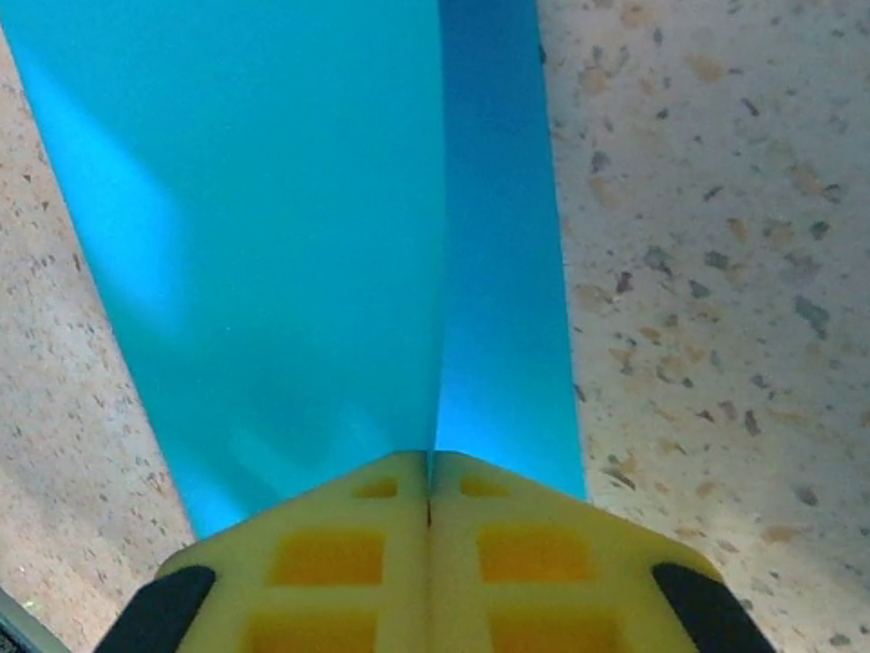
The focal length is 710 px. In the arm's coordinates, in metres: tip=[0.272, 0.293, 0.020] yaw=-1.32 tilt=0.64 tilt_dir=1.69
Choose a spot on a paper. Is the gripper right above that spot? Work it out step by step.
Paper: pixel (254, 111)
Spot straight below the gripper: (474, 445)
Error right in the image ~ -0.034 m
Error up in the image ~ 0.046 m
Image right, in the arm's axes = (cos(yaw), sin(yaw)) = (cos(-1.32), sin(-1.32)) = (0.248, -0.969)
Image up, in the arm's axes = (-sin(yaw), cos(yaw)) = (0.969, 0.248)
Move = error right * image right + error up * image up = -0.034 * (0.248, -0.969) + 0.046 * (0.969, 0.248) = (0.036, 0.044) m
Target = tip + move = (0.272, 0.293) + (0.036, 0.044) = (0.308, 0.337) m
Distance to move = sqrt(0.036**2 + 0.044**2) = 0.057 m
Lined up (within 0.02 m)? 0.057 >= 0.02, so no
